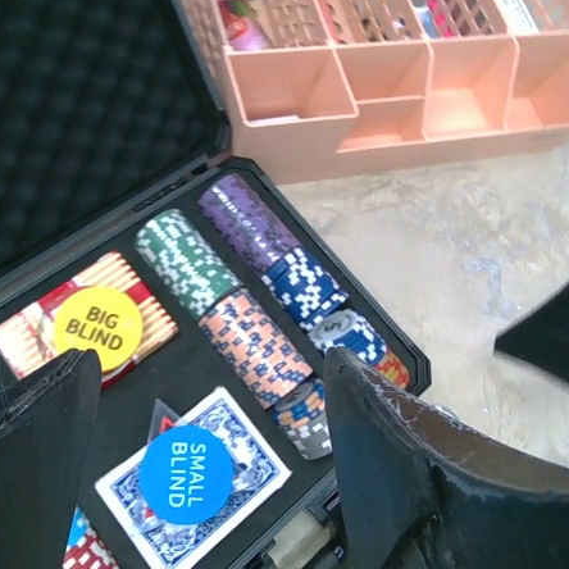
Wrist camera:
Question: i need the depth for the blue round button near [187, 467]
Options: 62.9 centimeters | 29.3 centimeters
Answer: 29.3 centimeters

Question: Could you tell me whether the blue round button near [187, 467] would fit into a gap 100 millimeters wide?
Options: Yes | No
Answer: Yes

